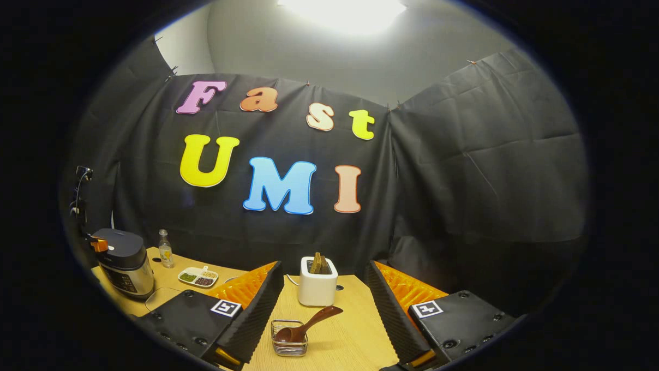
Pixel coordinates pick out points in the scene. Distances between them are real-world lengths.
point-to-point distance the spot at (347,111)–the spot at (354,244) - 39.2 inches
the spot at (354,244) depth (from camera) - 37.0 inches
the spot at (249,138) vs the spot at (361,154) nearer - the spot at (249,138)
